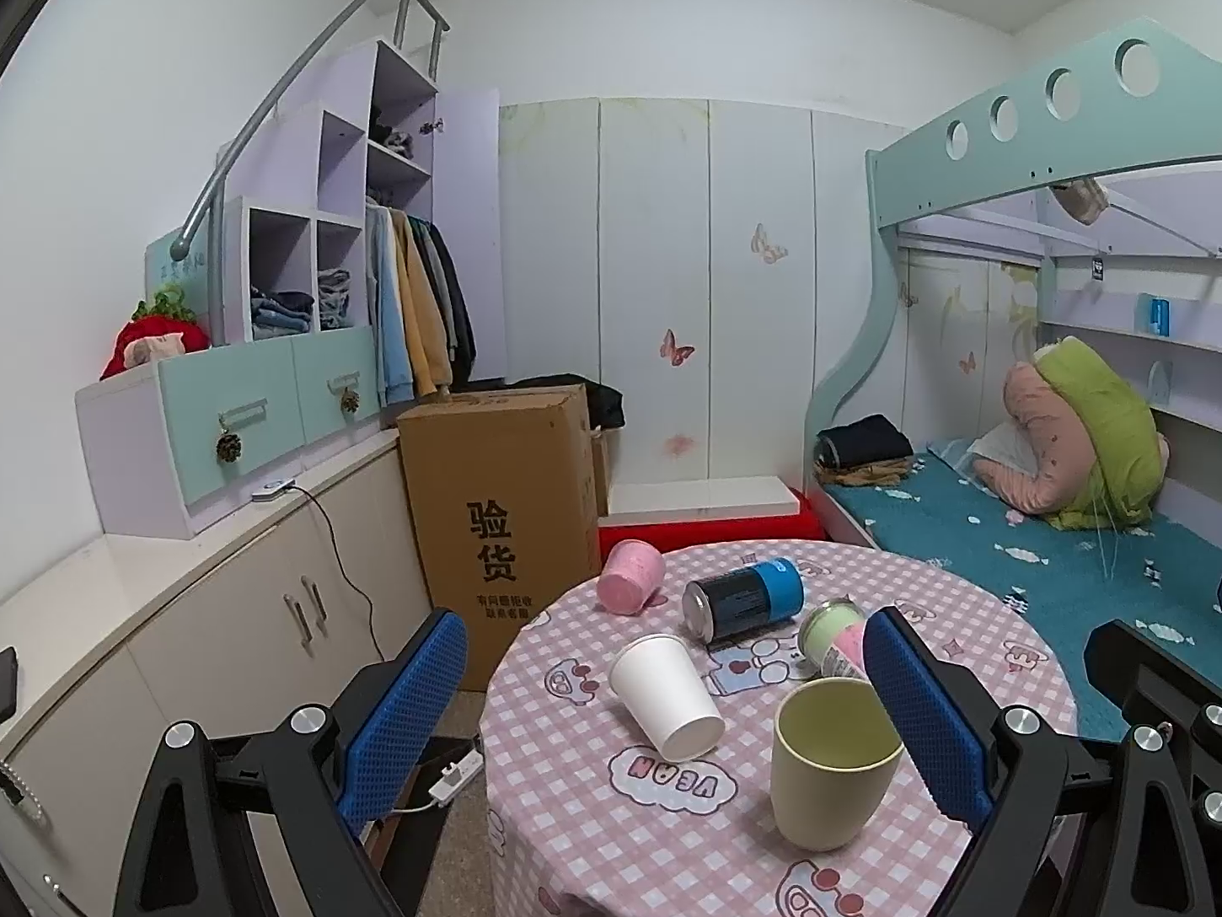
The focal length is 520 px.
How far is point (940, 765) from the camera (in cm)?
6.8
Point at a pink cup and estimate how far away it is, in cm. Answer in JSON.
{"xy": [633, 572], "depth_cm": 55.7}
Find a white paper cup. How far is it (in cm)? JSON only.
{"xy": [652, 675], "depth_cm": 37.3}
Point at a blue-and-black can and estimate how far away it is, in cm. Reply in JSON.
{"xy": [746, 599], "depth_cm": 48.8}
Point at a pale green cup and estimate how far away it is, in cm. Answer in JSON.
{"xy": [834, 740], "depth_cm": 29.2}
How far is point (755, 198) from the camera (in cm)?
169.3
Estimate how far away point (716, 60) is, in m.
1.527
